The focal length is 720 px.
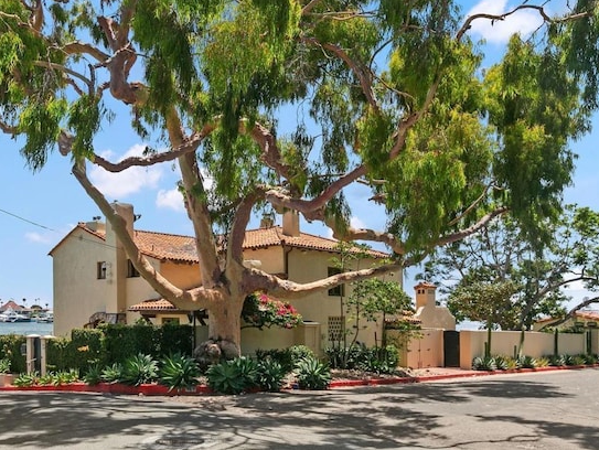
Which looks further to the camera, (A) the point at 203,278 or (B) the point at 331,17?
(A) the point at 203,278

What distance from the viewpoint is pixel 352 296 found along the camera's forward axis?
89.8 feet

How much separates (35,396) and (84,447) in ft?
27.9

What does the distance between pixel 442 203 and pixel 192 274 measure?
50.6 feet

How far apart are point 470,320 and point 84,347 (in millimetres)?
23561

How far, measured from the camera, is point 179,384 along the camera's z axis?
64.8ft

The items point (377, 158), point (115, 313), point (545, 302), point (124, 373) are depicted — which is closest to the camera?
point (377, 158)

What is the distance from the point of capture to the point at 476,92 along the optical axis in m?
17.5

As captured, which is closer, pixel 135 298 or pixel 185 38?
pixel 185 38

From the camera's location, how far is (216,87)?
13.6m

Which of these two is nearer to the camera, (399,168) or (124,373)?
(399,168)

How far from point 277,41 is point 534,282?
110ft

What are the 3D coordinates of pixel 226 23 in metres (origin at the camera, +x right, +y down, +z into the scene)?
(-1.30, -3.60, 12.75)

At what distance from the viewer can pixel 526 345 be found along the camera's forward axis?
3762 centimetres

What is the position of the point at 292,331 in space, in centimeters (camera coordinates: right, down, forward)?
(-26, 410, 2768)

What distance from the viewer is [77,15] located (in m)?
18.9

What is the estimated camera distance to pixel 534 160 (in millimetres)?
17889

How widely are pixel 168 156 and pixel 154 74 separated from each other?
3685 millimetres

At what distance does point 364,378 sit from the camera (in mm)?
24640

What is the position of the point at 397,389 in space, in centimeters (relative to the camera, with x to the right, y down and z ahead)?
(300, 505, 2211)

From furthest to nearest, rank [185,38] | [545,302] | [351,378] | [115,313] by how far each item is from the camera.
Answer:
1. [545,302]
2. [115,313]
3. [351,378]
4. [185,38]

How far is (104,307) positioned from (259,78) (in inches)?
777

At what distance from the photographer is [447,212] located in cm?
1745
